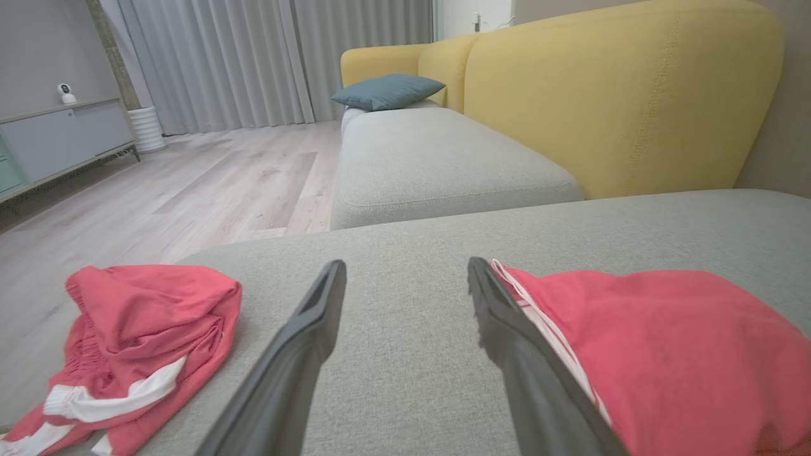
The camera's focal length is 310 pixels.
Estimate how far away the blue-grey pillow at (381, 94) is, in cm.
173.7
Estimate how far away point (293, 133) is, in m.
3.004
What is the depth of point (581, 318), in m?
0.223
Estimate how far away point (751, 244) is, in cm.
34.3
